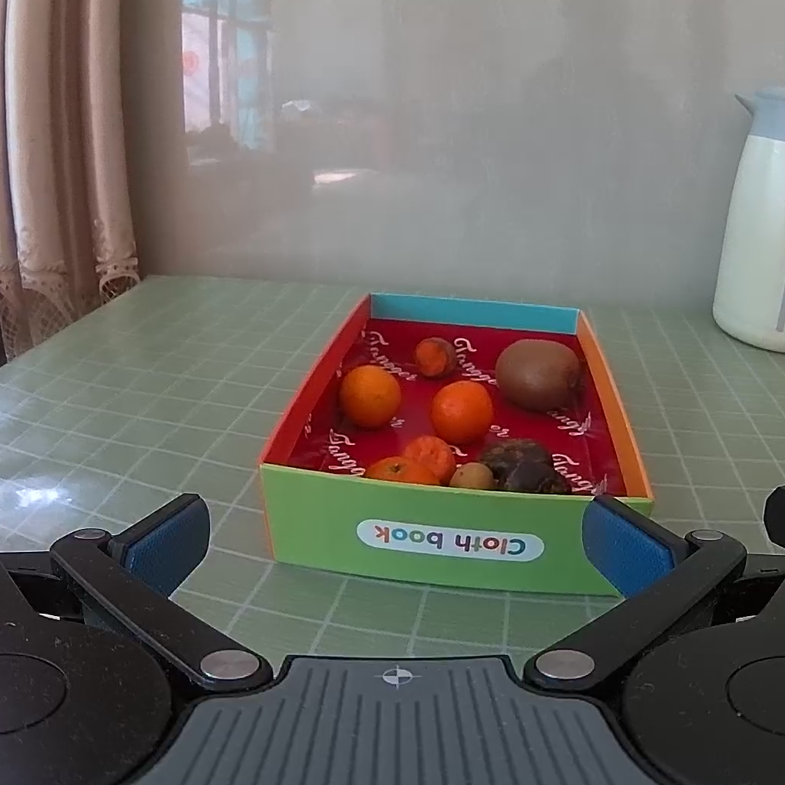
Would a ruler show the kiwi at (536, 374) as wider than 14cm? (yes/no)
no
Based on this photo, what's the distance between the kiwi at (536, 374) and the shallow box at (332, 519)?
about 18.9cm
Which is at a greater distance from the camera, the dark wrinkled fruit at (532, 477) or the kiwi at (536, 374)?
the kiwi
